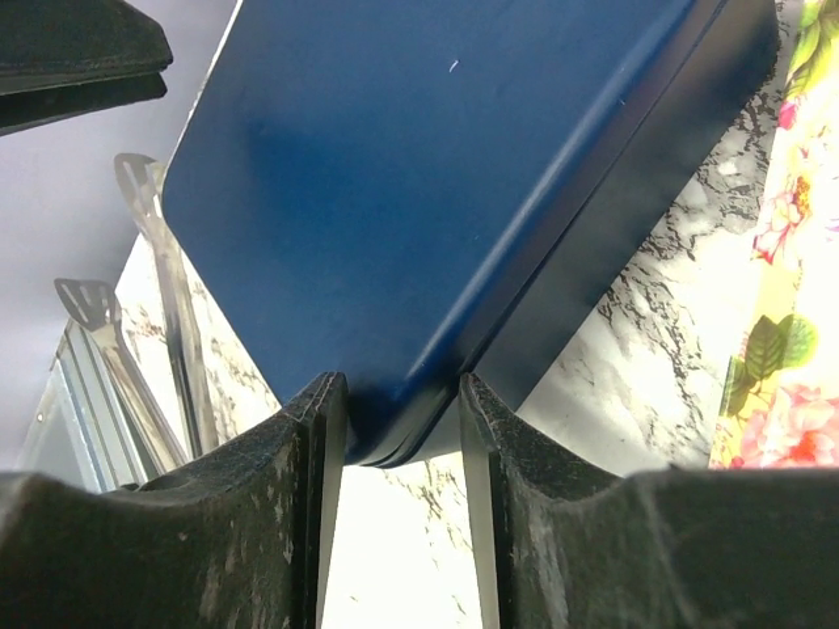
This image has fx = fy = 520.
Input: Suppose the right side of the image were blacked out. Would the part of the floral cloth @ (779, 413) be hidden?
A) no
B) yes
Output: B
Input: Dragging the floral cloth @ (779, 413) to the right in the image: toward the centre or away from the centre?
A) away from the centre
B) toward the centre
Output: A
